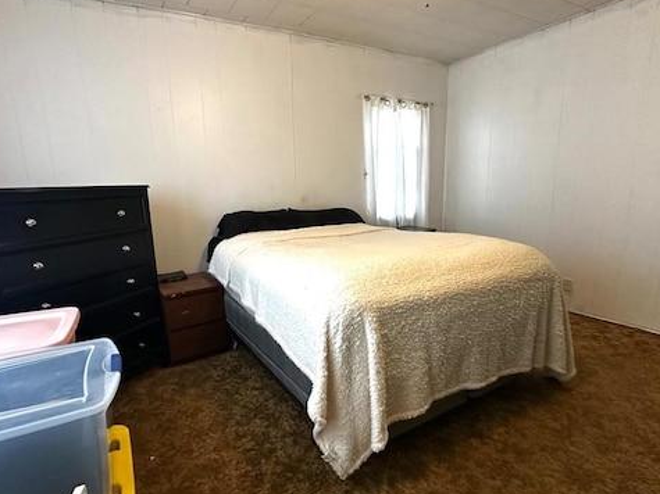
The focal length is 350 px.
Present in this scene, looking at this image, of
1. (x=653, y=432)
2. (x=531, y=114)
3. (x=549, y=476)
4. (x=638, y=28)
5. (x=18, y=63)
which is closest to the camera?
(x=549, y=476)

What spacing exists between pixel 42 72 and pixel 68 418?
248cm

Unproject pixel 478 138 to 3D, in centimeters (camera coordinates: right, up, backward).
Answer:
(154, 114, -387)

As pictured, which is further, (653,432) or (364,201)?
(364,201)

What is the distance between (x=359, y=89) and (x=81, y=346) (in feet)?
10.7

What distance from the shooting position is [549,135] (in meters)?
3.30

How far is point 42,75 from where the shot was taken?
2165 millimetres

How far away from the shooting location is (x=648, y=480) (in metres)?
1.46

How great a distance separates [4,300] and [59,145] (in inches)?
48.2

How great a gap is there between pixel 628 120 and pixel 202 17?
329 centimetres

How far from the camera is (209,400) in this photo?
6.37 feet

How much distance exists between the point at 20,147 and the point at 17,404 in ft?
7.01

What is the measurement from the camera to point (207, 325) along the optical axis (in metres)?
2.41

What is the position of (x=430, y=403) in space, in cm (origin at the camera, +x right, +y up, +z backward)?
(42, -67, -152)

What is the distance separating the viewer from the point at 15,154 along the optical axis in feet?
6.97

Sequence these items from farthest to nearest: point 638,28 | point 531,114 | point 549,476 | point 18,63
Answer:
point 531,114, point 638,28, point 18,63, point 549,476

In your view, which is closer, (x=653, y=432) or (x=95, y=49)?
(x=653, y=432)

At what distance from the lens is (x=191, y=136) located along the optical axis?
8.91 ft

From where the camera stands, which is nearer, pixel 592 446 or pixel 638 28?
pixel 592 446

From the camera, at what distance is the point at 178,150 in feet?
8.77

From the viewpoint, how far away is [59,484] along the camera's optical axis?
0.68 meters

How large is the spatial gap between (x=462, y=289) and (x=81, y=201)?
1.93 meters

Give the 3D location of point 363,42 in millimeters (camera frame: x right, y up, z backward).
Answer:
(289, 1893, -3362)
